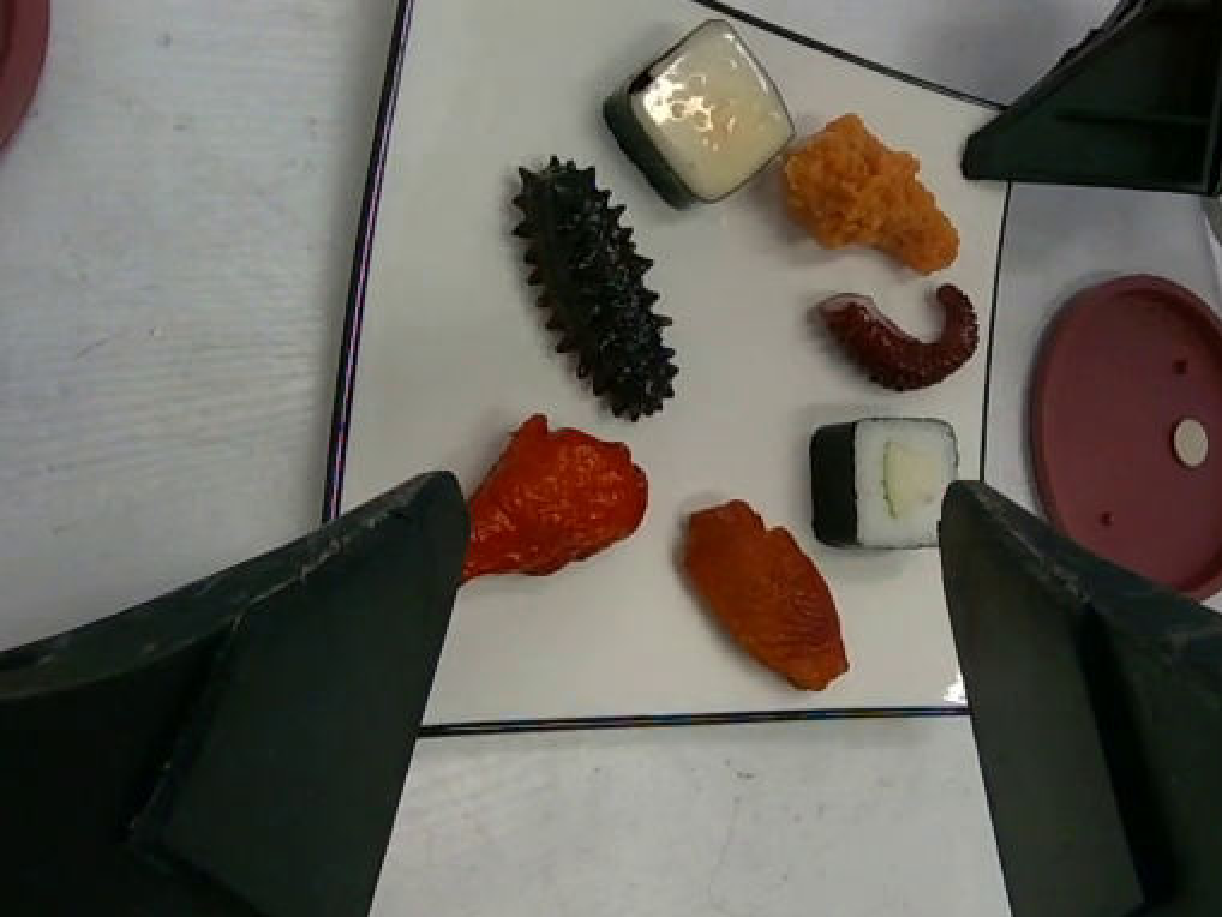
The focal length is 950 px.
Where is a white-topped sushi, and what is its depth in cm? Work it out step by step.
Position in the image: (702, 106)
Edge pixels: (640, 169), (765, 71)
Span in pixels = sqrt((765 - 640)^2 + (169 - 71)^2) = 159 px
Actual span: about 4.6 cm
Distance from the camera = focal length * actual span / span in pixels = 950 * 4.6 / 159 = 27.5 cm
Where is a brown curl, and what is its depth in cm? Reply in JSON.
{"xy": [899, 337], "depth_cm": 31.6}
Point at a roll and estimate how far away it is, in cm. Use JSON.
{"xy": [887, 483], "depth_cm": 29.2}
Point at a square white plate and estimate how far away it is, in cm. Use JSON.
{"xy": [702, 682], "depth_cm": 28.8}
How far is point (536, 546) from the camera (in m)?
0.236
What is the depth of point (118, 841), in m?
0.069
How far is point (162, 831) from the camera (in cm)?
7.4
